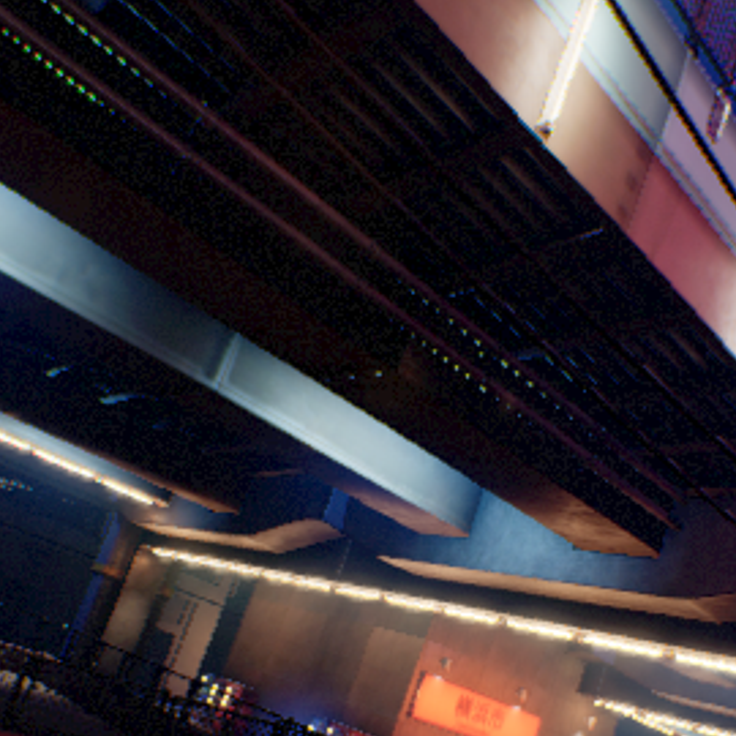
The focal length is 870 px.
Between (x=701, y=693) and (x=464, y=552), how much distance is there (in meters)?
14.1

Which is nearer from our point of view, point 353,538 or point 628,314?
point 628,314

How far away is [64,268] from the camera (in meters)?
15.6

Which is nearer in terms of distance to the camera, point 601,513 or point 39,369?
point 601,513

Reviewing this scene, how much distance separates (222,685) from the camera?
35.9 metres

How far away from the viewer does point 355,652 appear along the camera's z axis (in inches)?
1242

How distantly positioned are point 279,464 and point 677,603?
15609 millimetres

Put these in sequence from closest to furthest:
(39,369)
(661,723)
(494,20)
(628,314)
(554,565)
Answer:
(494,20), (628,314), (554,565), (39,369), (661,723)

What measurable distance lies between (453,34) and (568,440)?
713cm

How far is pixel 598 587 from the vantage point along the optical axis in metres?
16.7

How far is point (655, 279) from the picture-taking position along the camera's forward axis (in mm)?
10862

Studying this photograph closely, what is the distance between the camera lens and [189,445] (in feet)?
93.9

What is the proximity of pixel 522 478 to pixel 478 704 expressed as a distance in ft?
60.5

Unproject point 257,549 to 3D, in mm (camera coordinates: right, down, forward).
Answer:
(-3785, 6439, 30236)

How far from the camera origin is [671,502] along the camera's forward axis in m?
16.4

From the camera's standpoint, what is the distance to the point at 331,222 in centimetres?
1178

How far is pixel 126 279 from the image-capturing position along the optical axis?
16.2 metres

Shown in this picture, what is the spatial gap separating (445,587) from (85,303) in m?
11.4

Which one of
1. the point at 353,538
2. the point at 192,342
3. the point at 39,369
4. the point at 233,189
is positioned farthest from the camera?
the point at 39,369

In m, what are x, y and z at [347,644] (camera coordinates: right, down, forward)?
(-0.79, 10.62, 32.13)

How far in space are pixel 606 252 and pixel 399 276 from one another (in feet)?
9.07

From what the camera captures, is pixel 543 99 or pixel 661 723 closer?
pixel 543 99

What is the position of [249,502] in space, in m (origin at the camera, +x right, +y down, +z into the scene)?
(-3.86, 4.64, 29.18)
